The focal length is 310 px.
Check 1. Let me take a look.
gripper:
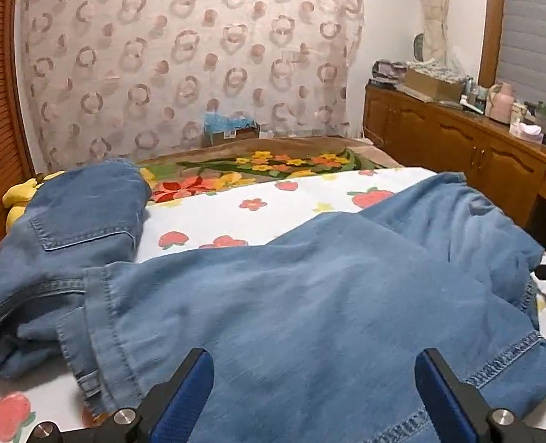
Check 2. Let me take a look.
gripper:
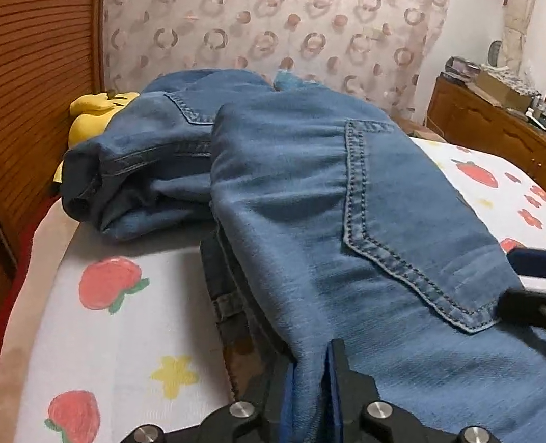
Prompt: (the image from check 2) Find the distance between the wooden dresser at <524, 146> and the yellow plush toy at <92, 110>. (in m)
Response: 1.85 m

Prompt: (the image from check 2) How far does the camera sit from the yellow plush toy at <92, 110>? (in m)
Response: 0.77 m

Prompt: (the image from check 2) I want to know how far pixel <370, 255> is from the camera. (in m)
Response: 0.13 m

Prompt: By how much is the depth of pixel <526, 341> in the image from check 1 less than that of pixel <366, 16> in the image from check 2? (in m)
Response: 1.51 m

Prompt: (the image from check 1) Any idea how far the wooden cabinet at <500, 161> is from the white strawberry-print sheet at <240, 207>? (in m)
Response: 1.34 m

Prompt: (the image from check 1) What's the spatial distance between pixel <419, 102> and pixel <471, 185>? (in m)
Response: 0.61 m

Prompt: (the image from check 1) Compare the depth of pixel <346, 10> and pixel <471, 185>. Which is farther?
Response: Pixel <346, 10>

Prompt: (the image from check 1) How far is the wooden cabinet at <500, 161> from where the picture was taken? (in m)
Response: 1.15 m

